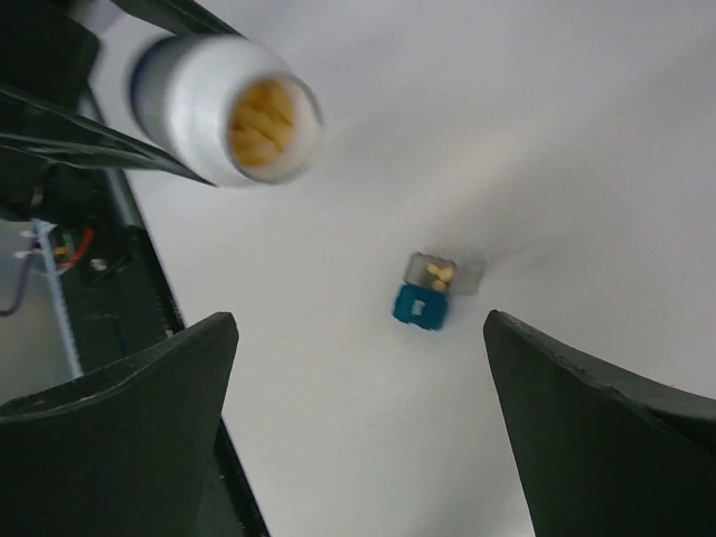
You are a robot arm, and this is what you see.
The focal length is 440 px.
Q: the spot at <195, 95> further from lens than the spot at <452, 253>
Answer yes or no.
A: No.
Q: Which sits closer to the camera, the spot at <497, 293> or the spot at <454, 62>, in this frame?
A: The spot at <497, 293>.
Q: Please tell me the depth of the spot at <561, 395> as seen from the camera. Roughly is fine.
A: 94 mm.
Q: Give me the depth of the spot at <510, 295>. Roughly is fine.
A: 346 mm.
